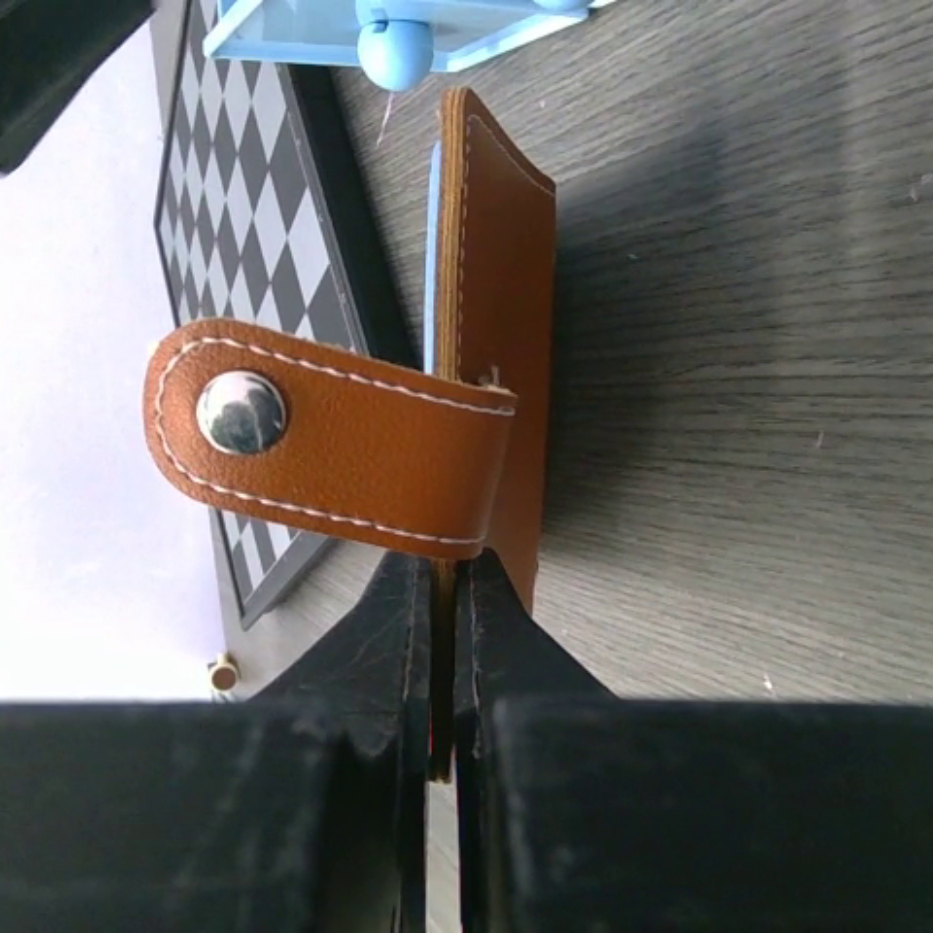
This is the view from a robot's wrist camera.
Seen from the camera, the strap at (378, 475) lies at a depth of 10.4 cm.
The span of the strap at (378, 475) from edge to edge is 2.2 cm.
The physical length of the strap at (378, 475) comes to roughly 4.4 cm.
